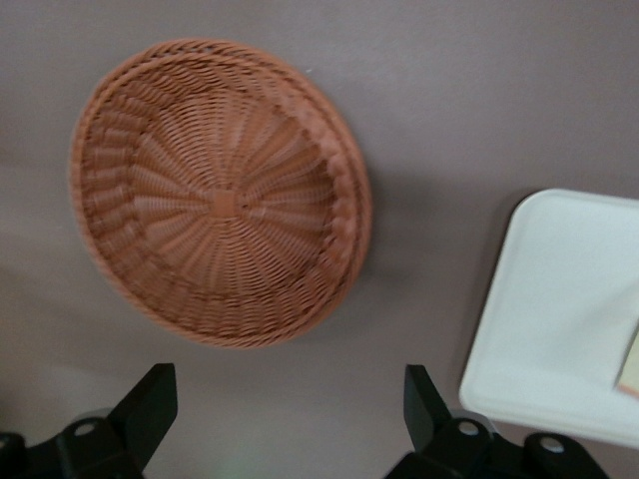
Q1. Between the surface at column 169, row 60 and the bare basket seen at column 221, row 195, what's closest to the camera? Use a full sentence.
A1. Comparing how far the surface at column 169, row 60 and the bare basket seen at column 221, row 195 are from the camera, the nearer is the surface at column 169, row 60.

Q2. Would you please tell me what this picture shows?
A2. A round, empty wicker basket and a white tray-like object holding a partly visible pale item sit on a plain greyish surface, with black gripper fingers at the bottom edge.

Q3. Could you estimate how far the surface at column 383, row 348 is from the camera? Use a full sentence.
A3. The distance between the lens and the surface at column 383, row 348 is 0.44 m.

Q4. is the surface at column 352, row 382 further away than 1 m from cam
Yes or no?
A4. no

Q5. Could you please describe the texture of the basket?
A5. It has a woven wicker texture with strands radiating out from the center.

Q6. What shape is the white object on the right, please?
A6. Rectangular with rounded corners

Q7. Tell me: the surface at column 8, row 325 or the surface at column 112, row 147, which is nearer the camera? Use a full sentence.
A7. Of the two, the surface at column 8, row 325 and the surface at column 112, row 147, the one nearest the camera is the surface at column 112, row 147.

